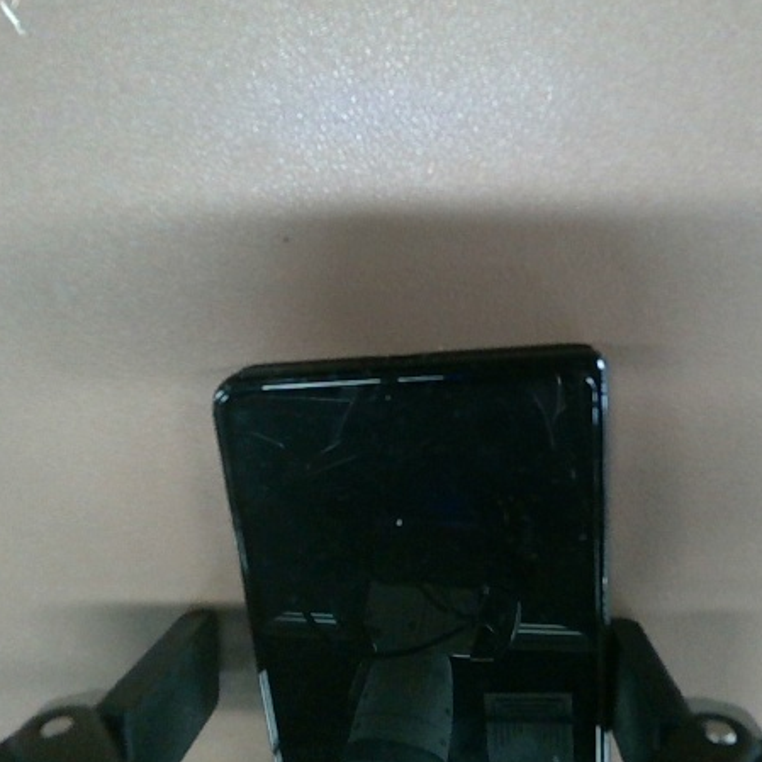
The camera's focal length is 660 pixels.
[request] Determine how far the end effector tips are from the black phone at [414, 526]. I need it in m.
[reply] 0.054
